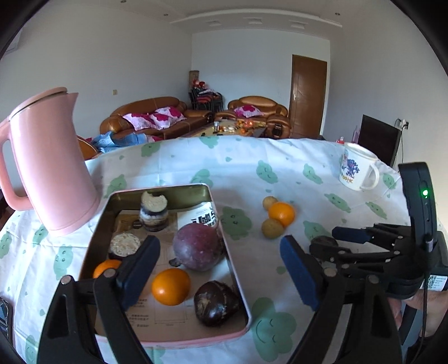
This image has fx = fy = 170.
Using the dark purple round fruit at (196, 243) as the anchor, which vertical direction in the image is the white mug? Answer up or down.
Options: down | up
Answer:
up
To put the dark purple round fruit at (196, 243) where the white mug is, should it go right or left in the photo?
Options: left | right
Answer:
right
Imagine someone sliding the white mug over to the smaller orange at (280, 211). Right or left, in the image?
Options: right | left
Answer:
left
quick depth q: does the dark purple round fruit at (196, 243) need to go farther from the cam or closer to the cam to get to the white mug?
Options: closer | farther
Answer:
farther
If a person carried the dark purple round fruit at (196, 243) to the smaller orange at (280, 211), would they be moving it farther from the camera or closer to the camera?
Options: closer | farther
Answer:
farther
Is the dark purple round fruit at (196, 243) too wide for the robot's fingers, which open to 20 millimeters?
Options: Yes | No
Answer:
Yes
